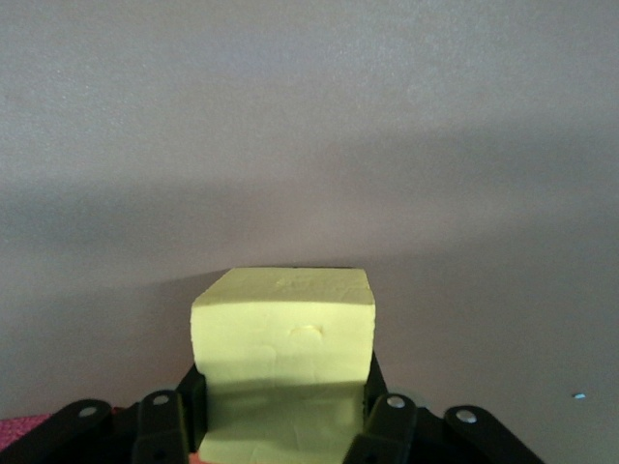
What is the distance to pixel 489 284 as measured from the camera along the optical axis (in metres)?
0.194

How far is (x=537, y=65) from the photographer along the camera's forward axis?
165 millimetres

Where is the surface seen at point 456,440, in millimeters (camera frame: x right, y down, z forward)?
(39, 56, 101)

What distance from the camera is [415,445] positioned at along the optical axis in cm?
10.3

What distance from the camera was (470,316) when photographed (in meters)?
0.198

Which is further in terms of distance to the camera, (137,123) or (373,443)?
(137,123)

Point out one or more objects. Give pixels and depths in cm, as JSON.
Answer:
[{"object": "pale yellow block", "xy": [282, 333], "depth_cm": 12.0}]

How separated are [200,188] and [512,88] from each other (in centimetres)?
14.7

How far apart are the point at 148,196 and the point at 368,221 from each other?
0.333ft

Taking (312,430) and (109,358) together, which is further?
(109,358)

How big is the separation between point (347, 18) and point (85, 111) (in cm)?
11.6

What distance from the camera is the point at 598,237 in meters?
0.191

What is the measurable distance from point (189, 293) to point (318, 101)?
10.8 centimetres

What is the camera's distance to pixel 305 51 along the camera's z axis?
0.512 feet

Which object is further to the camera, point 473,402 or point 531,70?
point 473,402

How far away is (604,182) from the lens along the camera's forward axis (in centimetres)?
18.3

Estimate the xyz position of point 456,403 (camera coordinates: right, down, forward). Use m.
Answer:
(0.083, 0.096, 0.213)

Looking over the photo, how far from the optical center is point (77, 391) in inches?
7.51
